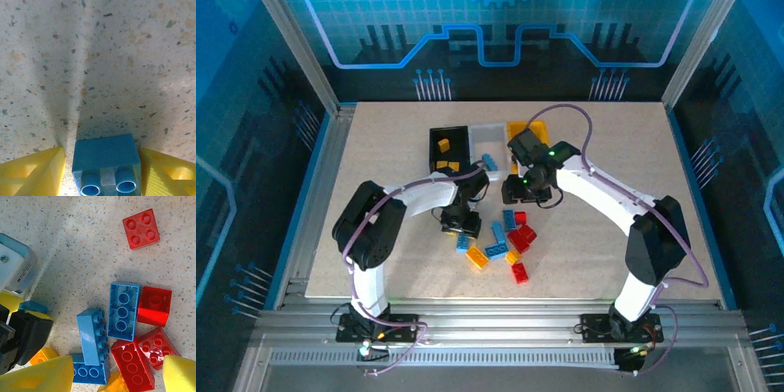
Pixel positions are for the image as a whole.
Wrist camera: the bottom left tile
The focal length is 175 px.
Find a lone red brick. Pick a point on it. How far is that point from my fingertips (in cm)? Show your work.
Where the fingertips would meet: pixel (117, 363), depth ≈ 9.3 cm
Lone red brick: pixel (141, 228), depth ≈ 17.6 cm
Ahead = object depth − fingertip depth = 17.6 − 9.3 = 8.3 cm
Right of the fingertips ≈ 2.5 cm
Down from the fingertips ≈ -10.6 cm
Distance = √(ahead² + right² + down²) = √(8.3² + 2.5² + (-10.6)²) = 13.7 cm
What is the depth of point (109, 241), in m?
0.20
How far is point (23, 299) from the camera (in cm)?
25.2
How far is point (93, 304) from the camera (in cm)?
22.7
